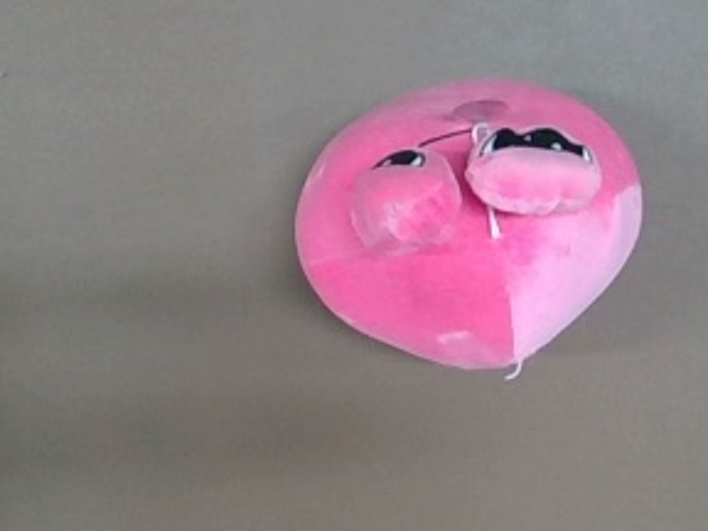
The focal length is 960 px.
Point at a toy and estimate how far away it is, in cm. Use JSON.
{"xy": [470, 210], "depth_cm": 43.5}
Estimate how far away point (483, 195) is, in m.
0.41
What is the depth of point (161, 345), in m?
0.61
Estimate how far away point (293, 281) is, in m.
0.60
